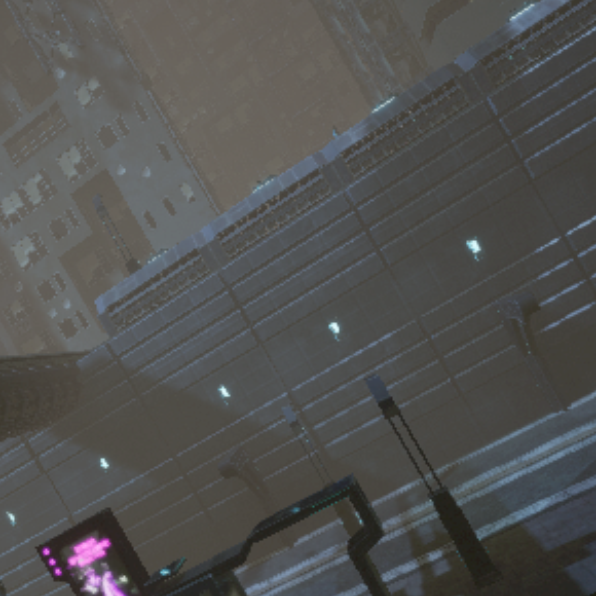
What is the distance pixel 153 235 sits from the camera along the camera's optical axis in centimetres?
4366

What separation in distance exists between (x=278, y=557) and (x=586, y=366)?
14.4m

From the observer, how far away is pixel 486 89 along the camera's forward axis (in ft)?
95.2

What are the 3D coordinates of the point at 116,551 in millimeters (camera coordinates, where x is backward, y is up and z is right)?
(-15976, -6644, -4769)

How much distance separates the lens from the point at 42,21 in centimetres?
4486

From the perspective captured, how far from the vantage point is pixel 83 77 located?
44.5 m

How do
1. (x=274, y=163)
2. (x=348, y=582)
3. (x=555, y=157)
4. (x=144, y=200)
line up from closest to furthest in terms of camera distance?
(x=348, y=582)
(x=555, y=157)
(x=144, y=200)
(x=274, y=163)

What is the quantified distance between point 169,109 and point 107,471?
4839cm

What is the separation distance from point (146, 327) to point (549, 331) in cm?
1639

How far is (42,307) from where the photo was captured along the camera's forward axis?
1728 inches

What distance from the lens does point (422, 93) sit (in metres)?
29.4

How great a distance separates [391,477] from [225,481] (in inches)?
282

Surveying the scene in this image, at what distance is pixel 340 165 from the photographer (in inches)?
1149

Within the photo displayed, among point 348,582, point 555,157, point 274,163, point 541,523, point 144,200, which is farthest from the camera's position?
point 274,163

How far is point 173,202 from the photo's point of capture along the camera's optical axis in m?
43.7

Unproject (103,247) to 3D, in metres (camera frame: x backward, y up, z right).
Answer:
(-45.37, 3.40, -13.55)

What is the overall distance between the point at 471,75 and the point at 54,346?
2988 centimetres

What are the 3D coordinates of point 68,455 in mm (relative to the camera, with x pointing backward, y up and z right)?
(-28799, -7254, -10716)

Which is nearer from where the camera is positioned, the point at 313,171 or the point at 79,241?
the point at 313,171

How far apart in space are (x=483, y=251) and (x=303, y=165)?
8.17 meters

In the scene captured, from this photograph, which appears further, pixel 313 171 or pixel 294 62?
pixel 294 62

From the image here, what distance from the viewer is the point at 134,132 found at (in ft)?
145

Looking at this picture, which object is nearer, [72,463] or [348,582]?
[348,582]
